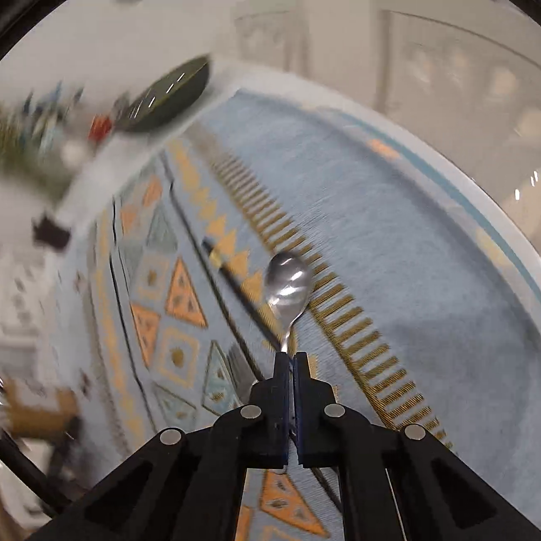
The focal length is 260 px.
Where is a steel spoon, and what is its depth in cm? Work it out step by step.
Position in the image: (288, 283)
Opposite edges: (264, 296), (306, 306)
Size in the image = sqrt((306 - 264)^2 + (306 - 296)^2) = 43 px
Physical size: about 3.4 cm
Distance = focal length * physical size / size in the image = 260 * 3.4 / 43 = 20.6 cm
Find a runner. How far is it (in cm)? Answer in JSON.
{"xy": [428, 271], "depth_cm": 16.1}
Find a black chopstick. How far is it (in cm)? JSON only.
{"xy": [237, 286], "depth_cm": 21.1}
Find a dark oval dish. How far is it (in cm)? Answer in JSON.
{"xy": [169, 97], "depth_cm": 31.3}
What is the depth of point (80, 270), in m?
0.349
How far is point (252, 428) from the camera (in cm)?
7.2
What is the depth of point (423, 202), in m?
0.174
